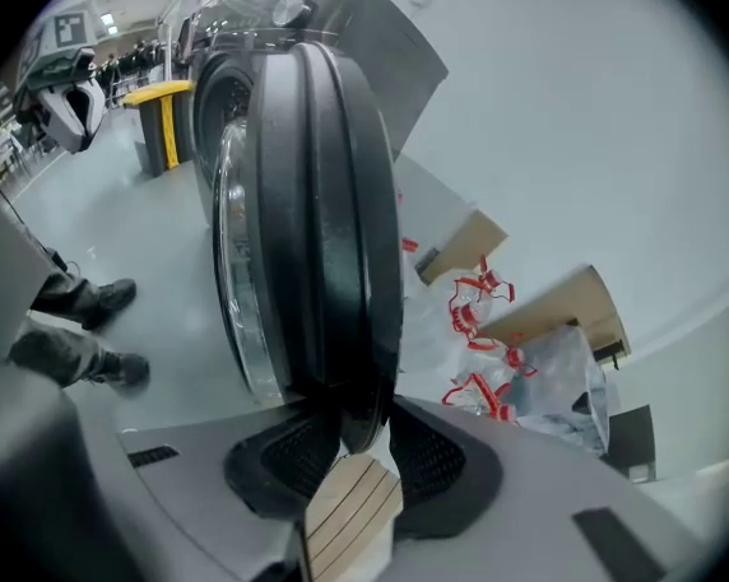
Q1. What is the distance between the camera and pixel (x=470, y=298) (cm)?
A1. About 49 cm.

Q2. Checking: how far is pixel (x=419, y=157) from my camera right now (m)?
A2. About 0.85 m.

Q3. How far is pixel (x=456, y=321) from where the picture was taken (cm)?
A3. About 47 cm.

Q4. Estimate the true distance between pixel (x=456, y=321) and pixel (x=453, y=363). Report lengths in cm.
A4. About 11 cm.

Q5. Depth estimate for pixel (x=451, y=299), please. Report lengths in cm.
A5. About 49 cm.

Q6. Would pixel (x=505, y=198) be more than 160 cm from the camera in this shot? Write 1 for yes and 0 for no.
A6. 0

